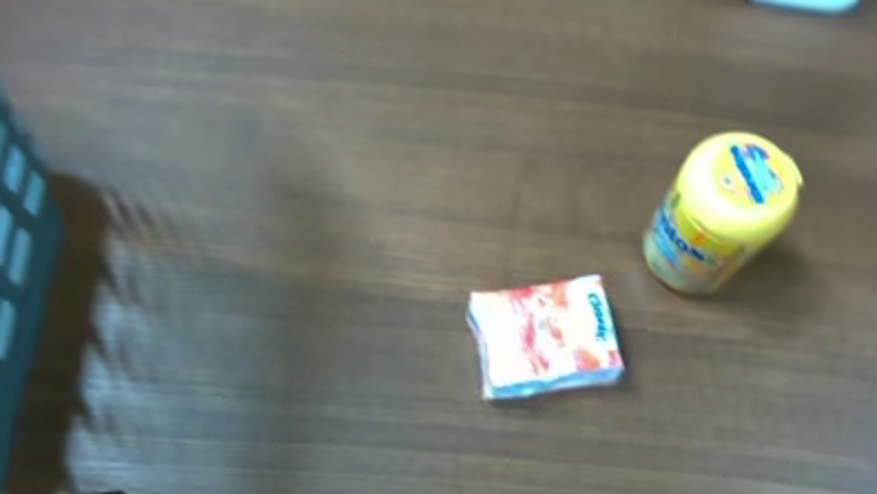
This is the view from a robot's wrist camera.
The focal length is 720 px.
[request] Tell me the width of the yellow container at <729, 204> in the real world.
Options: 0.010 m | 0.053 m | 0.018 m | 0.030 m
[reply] 0.053 m
